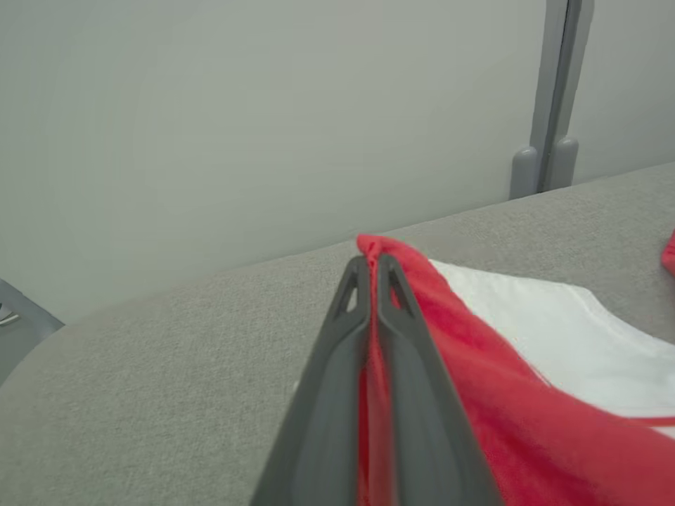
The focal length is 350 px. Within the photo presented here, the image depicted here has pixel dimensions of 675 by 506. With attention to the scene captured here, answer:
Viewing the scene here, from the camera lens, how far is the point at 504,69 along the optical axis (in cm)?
39.7

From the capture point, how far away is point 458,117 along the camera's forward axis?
0.438 meters

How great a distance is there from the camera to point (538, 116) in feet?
1.438

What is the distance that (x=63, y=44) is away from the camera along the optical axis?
1.205 ft

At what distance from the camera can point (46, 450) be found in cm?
24.0

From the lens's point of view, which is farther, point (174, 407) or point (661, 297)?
point (174, 407)

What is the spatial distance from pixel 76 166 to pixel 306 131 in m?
0.288

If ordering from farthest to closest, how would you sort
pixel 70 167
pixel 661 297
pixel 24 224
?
1. pixel 24 224
2. pixel 70 167
3. pixel 661 297

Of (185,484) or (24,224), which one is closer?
(185,484)

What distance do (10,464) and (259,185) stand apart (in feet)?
1.199

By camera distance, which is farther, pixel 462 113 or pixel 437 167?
pixel 437 167

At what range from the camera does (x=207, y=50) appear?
378 mm

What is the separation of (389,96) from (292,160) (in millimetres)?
154

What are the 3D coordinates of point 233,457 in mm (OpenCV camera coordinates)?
(-55, 110, 193)

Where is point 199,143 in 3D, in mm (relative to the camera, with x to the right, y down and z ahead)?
(-172, -137, 448)

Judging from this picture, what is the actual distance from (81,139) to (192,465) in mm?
412

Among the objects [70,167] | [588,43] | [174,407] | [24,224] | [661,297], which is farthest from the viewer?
[24,224]

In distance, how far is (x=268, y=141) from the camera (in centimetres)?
45.5

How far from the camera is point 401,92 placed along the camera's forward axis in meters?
0.415

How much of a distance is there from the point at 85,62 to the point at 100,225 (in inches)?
8.80

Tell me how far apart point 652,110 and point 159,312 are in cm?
66.6

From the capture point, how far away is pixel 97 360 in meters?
0.293

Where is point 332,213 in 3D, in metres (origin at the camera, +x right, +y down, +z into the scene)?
(-0.006, -0.062, 0.552)
